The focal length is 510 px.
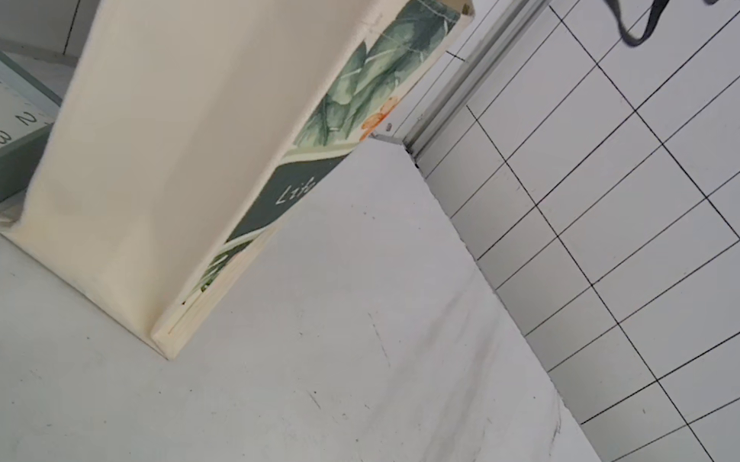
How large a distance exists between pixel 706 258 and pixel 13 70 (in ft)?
2.262

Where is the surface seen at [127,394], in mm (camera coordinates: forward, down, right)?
(303, 94, -147)

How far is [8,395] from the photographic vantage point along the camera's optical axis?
0.867 ft

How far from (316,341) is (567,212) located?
43.9 centimetres

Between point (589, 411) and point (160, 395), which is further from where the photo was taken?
point (589, 411)

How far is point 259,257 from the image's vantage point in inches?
17.84

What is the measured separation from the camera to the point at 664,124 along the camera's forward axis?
0.644 meters

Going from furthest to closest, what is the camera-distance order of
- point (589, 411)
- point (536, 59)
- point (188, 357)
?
point (536, 59), point (589, 411), point (188, 357)

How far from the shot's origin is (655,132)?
649 millimetres

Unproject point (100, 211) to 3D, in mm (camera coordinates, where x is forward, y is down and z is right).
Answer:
(313, -9, -160)

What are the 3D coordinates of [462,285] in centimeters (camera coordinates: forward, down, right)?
(65.7, 6.9, 12.1)

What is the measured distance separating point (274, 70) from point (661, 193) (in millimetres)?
554

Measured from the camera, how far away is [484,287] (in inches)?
27.12

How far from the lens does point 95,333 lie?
31.7cm

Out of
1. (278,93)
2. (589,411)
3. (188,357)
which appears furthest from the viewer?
(589,411)

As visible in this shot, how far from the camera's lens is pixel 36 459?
0.828ft

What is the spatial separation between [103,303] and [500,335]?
0.469 m

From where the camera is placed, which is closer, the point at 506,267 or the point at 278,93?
the point at 278,93

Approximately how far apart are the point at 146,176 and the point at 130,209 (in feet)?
0.079

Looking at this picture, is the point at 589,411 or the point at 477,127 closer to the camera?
the point at 589,411

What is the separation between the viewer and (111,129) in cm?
29.4

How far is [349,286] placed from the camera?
0.511m

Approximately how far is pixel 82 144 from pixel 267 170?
0.110m
